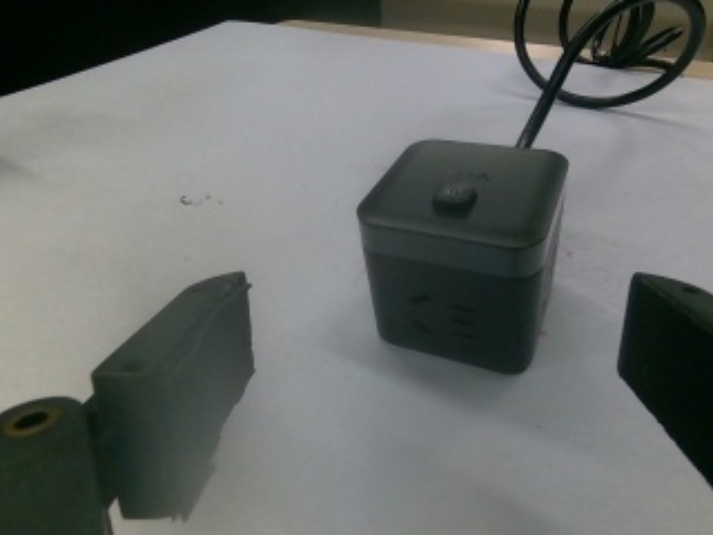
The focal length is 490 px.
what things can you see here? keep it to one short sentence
a dark cube-shaped power strip, its coiled black cord, and two gripper fingers on a white surface.
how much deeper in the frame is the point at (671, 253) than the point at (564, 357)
About 3.1 cm
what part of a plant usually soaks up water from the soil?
the roots
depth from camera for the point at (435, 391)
About 16.4 cm
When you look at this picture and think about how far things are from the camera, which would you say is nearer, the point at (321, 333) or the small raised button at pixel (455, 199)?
The small raised button at pixel (455, 199)
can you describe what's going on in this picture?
a dark cube-shaped power strip with socket slots on its side and a button on top sits on a white surface. a black cord runs from behind it and coils up toward the back. two dark gripper fingers are open on either side in the foreground.
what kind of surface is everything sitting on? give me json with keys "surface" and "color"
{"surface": "flat tabletop", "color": "white"}
